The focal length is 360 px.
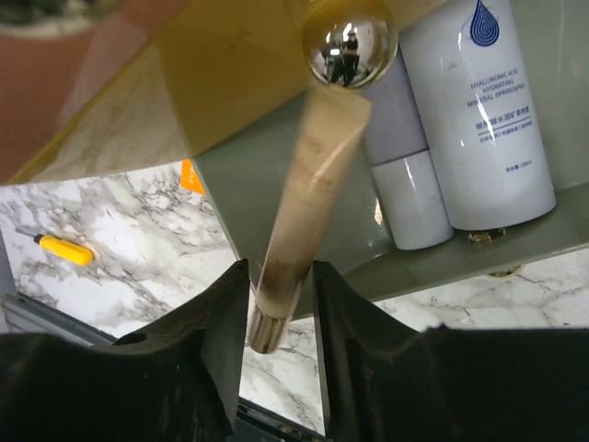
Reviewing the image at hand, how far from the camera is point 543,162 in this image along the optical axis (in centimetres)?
14.4

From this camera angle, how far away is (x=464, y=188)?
15.4 cm

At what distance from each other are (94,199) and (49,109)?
351mm

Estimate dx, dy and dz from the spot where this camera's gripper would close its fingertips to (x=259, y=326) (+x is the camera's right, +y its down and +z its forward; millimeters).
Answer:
(-11, 27, 12)

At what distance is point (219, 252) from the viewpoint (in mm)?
320

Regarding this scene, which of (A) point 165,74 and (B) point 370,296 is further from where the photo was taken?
(B) point 370,296

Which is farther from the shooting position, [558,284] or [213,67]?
[558,284]

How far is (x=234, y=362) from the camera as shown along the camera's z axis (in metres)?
0.114

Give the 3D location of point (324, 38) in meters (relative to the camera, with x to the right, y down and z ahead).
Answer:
(0.007, -0.046, 0.089)

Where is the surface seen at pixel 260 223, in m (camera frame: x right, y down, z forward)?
(-0.019, 0.000, 0.188)

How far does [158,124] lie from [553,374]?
112 millimetres

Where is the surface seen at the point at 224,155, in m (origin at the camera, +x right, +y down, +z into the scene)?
(-0.037, -0.034, 0.181)

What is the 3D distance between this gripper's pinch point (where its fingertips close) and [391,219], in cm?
7.1

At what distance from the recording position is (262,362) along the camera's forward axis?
1.093 ft

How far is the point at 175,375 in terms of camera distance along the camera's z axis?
0.061 metres

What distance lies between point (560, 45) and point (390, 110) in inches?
3.47

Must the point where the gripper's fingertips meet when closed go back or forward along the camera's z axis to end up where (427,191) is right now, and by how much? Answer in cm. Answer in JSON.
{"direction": "forward", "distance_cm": 2.4}

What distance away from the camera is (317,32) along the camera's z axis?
0.089 metres

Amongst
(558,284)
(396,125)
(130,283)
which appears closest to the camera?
(396,125)

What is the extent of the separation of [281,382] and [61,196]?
329mm

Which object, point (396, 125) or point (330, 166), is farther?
point (396, 125)

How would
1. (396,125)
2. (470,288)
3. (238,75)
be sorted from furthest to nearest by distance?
(470,288) → (396,125) → (238,75)

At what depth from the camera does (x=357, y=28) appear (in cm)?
8.6

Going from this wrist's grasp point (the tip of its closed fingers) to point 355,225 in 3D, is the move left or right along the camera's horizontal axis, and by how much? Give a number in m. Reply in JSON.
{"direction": "right", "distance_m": 0.039}

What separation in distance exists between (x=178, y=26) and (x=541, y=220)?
151 mm

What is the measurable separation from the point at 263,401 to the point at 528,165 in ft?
1.018

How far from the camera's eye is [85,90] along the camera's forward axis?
0.253 ft
